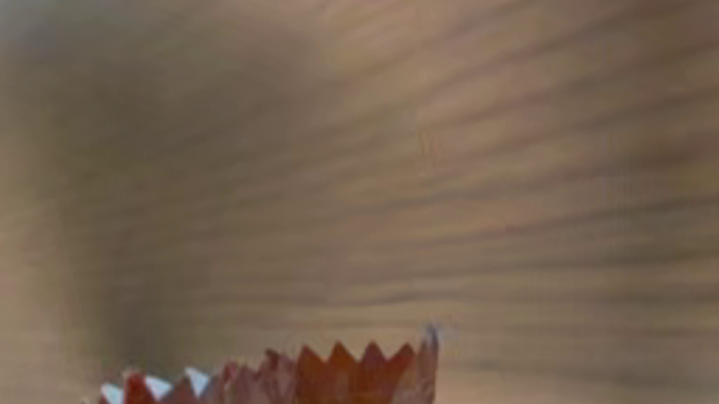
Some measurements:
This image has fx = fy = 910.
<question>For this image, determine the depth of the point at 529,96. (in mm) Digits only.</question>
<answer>141</answer>
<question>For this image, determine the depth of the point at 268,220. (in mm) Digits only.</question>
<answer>200</answer>
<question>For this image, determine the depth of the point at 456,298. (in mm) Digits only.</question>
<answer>166</answer>
